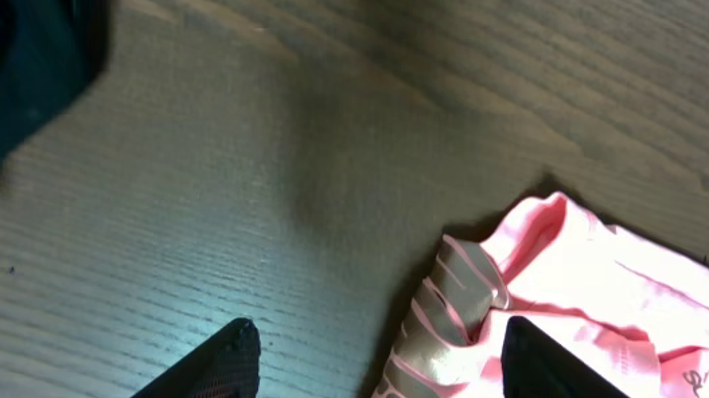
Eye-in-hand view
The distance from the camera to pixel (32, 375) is 20.3 centimetres.
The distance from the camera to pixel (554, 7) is 23.3 centimetres.
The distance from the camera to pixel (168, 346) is 21.0 centimetres.
